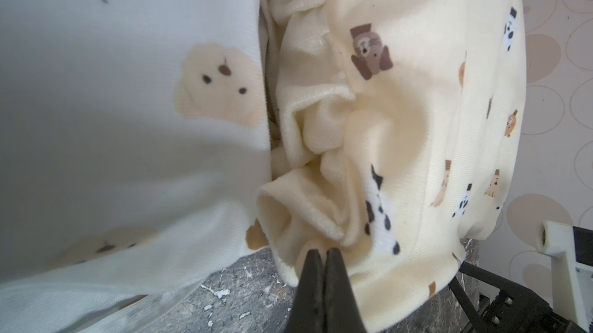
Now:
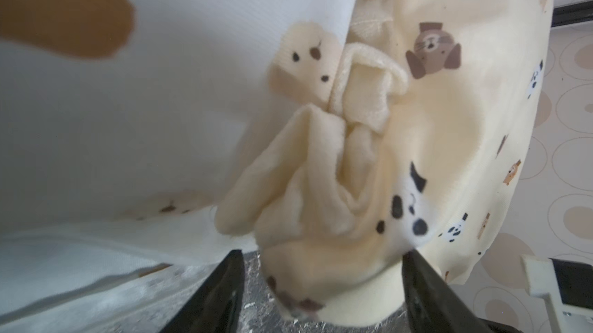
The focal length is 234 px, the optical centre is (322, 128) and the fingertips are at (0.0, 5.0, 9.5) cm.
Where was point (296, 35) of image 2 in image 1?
[198, 58]
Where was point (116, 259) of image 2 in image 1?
[91, 297]
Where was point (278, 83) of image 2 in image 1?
[196, 108]
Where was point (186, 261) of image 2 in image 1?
[153, 289]
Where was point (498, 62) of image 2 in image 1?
[429, 51]
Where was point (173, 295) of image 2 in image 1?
[153, 321]
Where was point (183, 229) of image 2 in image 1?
[139, 261]
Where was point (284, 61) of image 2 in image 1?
[194, 86]
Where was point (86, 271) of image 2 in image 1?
[67, 312]
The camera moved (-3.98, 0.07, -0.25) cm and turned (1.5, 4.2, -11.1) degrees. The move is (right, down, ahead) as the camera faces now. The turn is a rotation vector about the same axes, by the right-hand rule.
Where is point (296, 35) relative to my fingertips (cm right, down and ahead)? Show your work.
Same point in image 1: (198, 58)
Lens distortion: small
With the camera's turn undone = (198, 58) rotated by (-1.5, -4.2, 11.1) degrees = (192, 37)
Parallax in x = 192 - 296 = -104 px
Pixels from centre = 192 - 322 = -130 px
Depth = (focal length * move right - pixels from centre * move ahead) / parallax = (234 * (-3.98) - (-130) * (-0.25)) / (-104) = (-931.32 - 32.5) / (-104) = -963.82 / (-104) = 9.3 cm
Right of the camera ≈ -1.0 cm
Down from the camera ≈ -3.5 cm
Offset = (right, down, depth) - fingertips = (-1.0, -3.5, 9.3) - (0.0, 5.0, 9.5) = (-1.0, -8.5, -0.2) cm
If I closed now, would that point be between the fingertips? no
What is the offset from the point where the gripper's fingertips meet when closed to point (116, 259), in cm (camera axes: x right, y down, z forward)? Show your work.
Same point in image 1: (91, 297)
Lens distortion: small
With the camera's turn undone = (91, 297) rotated by (-1.5, -4.2, 11.1) degrees = (17, 267)
Parallax in x = 17 - 116 = -99 px
Pixels from centre = 17 - 322 = -305 px
Depth = (focal length * move right - pixels from centre * move ahead) / parallax = (234 * (-3.98) - (-305) * (-0.25)) / (-99) = (-931.32 - 76.25) / (-99) = -1007.57 / (-99) = 10.2 cm
Right of the camera ≈ -9.0 cm
Down from the camera ≈ 5.4 cm
Offset = (right, down, depth) - fingertips = (-9.0, 5.4, 10.2) - (0.0, 5.0, 9.5) = (-9.0, 0.4, 0.7) cm
If I closed now, would that point be between the fingertips? no
